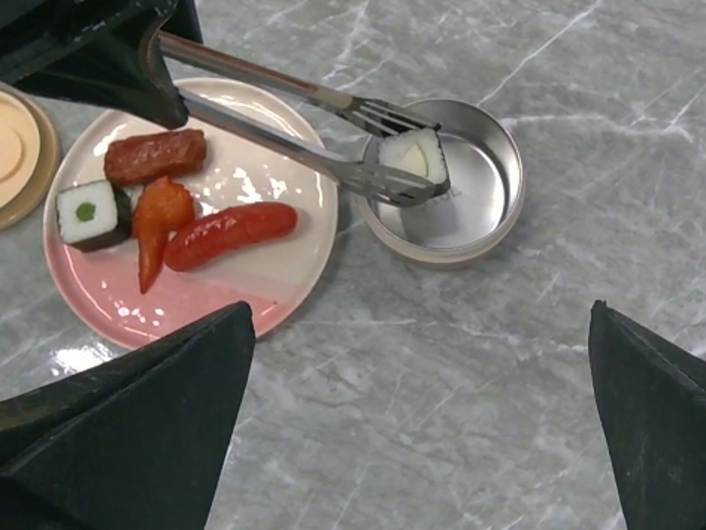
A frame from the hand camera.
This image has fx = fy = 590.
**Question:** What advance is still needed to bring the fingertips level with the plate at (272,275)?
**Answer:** It's 0.169 meters.

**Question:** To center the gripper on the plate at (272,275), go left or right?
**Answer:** Looks like left.

